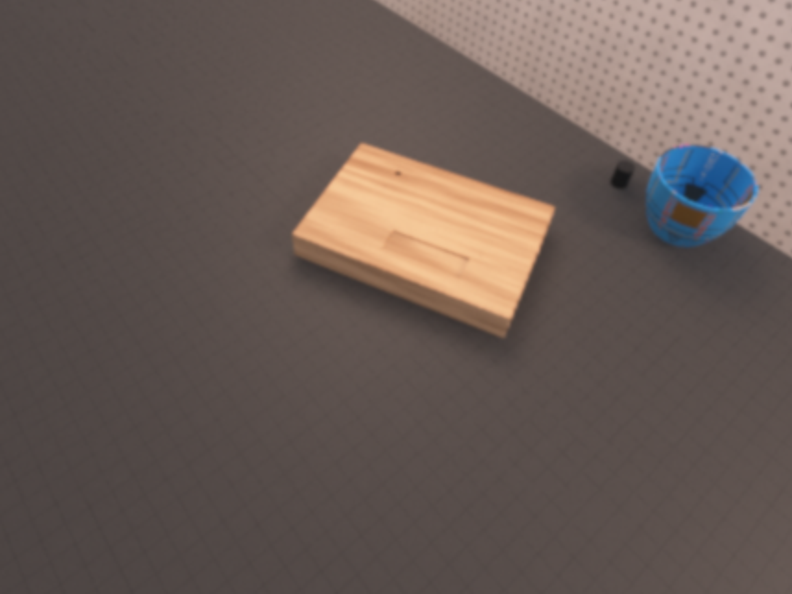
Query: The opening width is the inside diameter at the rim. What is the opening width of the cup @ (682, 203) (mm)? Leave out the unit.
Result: 74
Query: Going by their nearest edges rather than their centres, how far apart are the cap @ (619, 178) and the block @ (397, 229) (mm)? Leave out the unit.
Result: 87
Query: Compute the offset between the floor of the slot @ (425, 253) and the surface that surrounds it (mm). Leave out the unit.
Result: 3
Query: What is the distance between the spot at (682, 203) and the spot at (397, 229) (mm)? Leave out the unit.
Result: 225
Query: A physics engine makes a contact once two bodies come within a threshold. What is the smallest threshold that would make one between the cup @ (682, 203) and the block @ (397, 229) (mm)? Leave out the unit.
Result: 79
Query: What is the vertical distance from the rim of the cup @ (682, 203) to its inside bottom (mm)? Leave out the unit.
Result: 57
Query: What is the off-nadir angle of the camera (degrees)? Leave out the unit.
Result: 35
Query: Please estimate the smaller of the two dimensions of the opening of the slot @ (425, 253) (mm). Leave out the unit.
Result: 22
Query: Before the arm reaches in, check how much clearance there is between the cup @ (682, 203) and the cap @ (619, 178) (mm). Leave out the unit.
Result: 22
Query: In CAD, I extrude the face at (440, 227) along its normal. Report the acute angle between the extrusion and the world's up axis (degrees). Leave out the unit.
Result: 0
